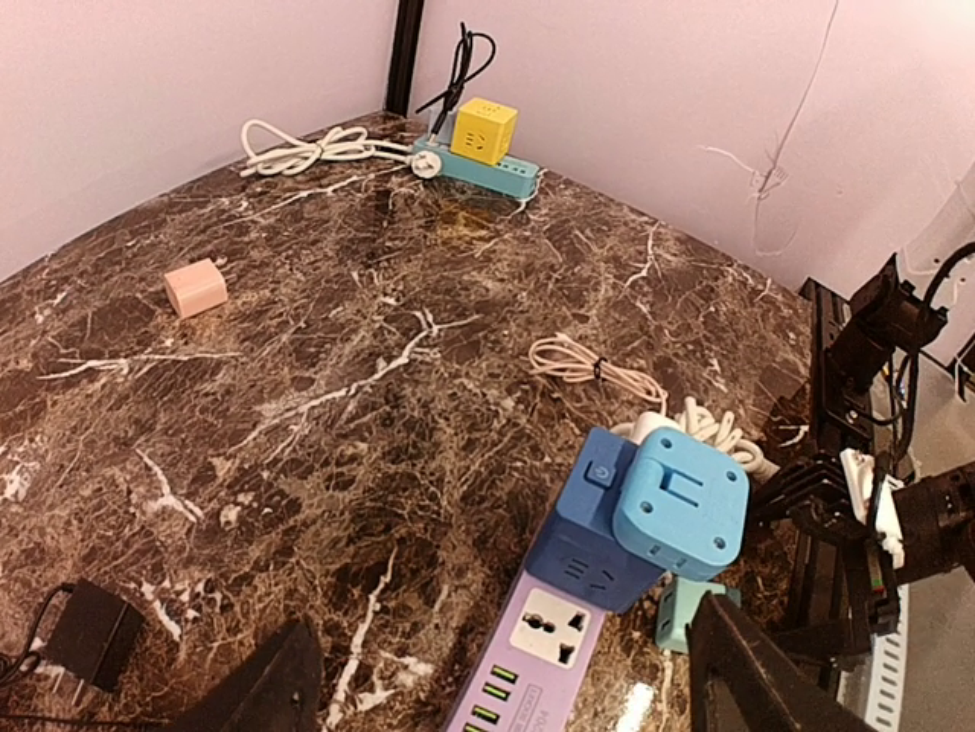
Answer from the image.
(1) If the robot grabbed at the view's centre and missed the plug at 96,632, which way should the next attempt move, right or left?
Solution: Left
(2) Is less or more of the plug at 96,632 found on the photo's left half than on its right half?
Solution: More
